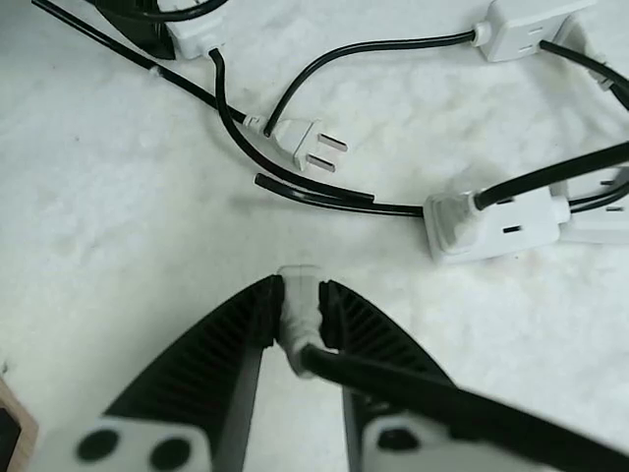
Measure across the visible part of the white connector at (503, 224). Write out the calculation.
Actual size ≈ 5.7 cm
Edge pixels: (426, 229), (565, 221)
Apparent size = sqrt((565 - 426)^2 + (229 - 221)^2) = 139 px
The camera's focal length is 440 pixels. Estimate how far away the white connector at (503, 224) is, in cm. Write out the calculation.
Distance from the camera = focal length * actual size / apparent size = 440 * 5.7 / 139 = 18.0 cm
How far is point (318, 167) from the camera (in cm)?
22.2
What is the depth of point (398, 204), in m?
0.212
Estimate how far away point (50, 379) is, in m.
0.185
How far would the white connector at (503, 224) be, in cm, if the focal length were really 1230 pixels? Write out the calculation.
Distance from the camera = focal length * actual size / apparent size = 1230 * 5.7 / 139 = 50.4 cm
